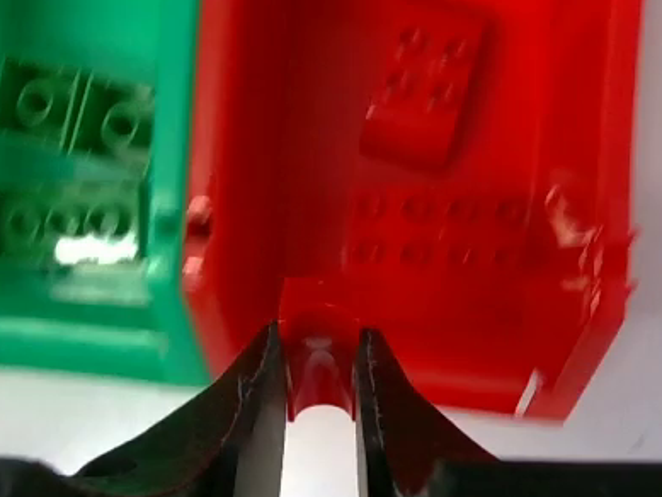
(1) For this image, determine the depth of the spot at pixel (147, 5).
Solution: 268mm
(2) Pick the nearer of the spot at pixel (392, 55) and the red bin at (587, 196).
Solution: the red bin at (587, 196)
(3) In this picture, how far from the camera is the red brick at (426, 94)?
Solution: 238mm
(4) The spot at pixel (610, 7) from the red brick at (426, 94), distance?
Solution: 74mm
